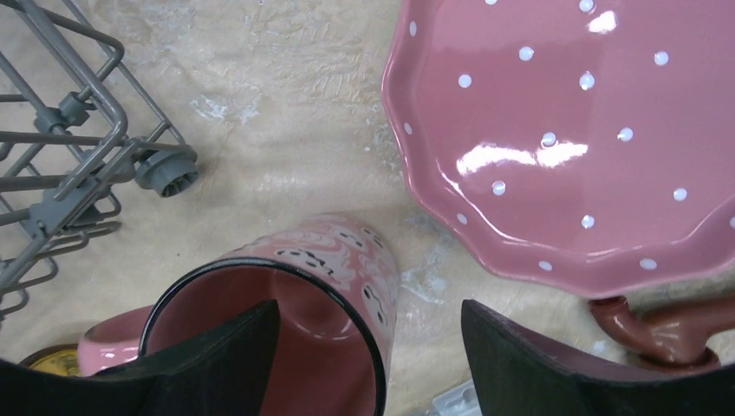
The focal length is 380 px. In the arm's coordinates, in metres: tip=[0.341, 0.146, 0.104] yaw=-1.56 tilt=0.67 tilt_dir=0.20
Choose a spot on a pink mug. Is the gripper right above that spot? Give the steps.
Pink mug: pixel (317, 266)
Spot straight below the gripper: (368, 305)
Offset right in the picture ≈ -0.014 m
Offset up in the picture ≈ 0.020 m
Picture right, in the arm's axes = (cos(yaw), sin(yaw)) = (cos(-1.56), sin(-1.56)) = (0.011, -1.000)
Picture up, in the arm's axes = (-sin(yaw), cos(yaw)) = (1.000, 0.011)
Move = offset right * picture right + offset up * picture up = -0.014 * (0.011, -1.000) + 0.020 * (1.000, 0.011) = (0.020, 0.014) m
New position = tip + move = (0.341, 0.146) + (0.020, 0.014) = (0.361, 0.160) m
Distance to move = sqrt(0.020^2 + 0.014^2) = 0.024 m
Lined up (within 0.02 m)? 0.024 >= 0.02, so no
